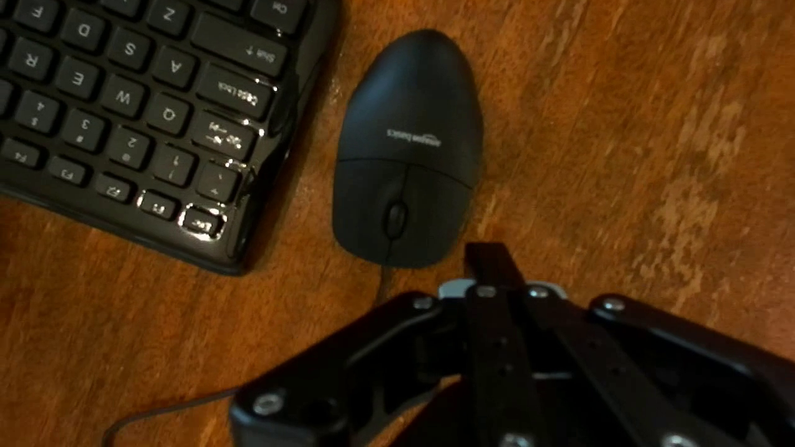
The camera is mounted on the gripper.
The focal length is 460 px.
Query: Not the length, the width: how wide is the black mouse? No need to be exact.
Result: 0.06m.
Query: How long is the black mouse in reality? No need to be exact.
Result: 0.10m.
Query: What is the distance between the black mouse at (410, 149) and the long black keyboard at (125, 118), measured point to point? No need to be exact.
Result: 0.12m.
